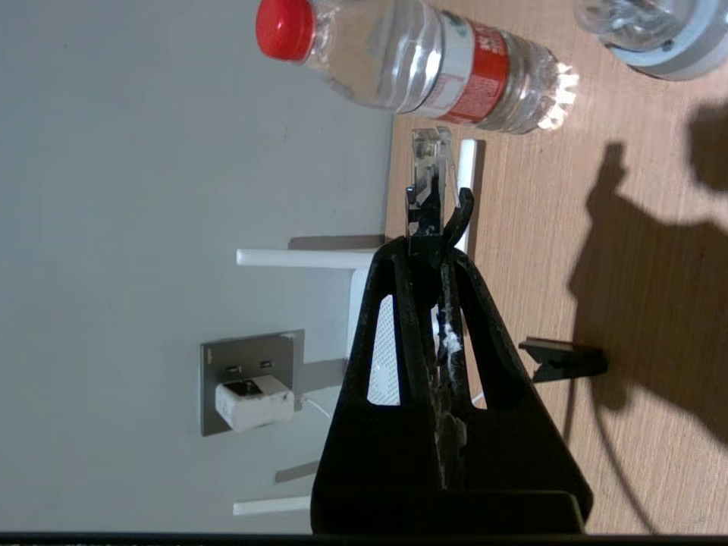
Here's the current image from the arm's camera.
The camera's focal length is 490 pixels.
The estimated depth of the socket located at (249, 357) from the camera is 47 centimeters.
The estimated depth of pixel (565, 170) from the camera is 38 centimeters.
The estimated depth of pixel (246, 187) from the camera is 44 centimeters.
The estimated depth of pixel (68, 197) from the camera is 37 centimeters.
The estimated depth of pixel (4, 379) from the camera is 37 centimeters.
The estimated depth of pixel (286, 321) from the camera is 49 centimeters.
